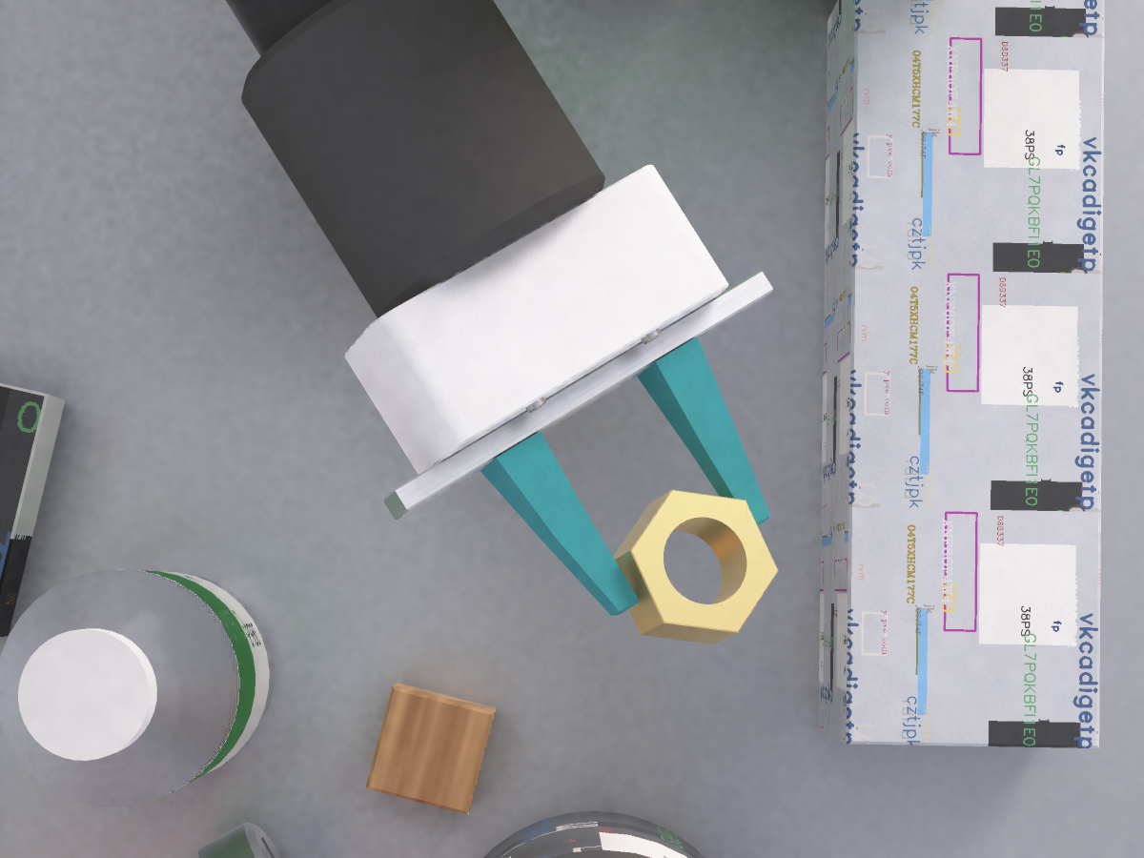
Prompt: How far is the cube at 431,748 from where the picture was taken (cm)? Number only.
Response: 75.0

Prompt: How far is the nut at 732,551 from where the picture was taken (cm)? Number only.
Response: 65.8

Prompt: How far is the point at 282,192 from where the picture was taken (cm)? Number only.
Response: 78.8

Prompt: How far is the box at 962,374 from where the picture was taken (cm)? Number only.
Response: 71.0

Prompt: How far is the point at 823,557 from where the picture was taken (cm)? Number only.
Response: 77.4

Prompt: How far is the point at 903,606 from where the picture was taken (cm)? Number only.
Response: 70.6

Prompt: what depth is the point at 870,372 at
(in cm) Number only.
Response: 71.0

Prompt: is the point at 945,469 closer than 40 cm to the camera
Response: Nope

